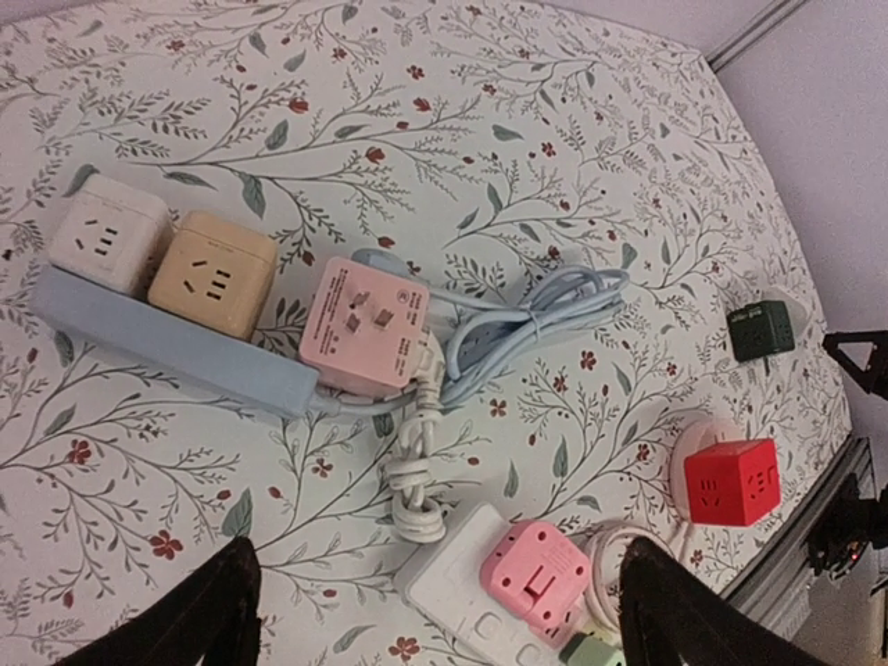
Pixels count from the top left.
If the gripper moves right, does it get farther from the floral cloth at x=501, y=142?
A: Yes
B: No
B
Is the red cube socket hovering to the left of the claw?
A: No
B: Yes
A
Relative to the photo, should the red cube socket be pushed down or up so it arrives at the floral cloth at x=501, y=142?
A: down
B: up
B
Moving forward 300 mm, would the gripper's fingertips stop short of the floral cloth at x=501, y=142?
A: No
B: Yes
B
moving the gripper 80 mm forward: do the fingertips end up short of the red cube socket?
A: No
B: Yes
B
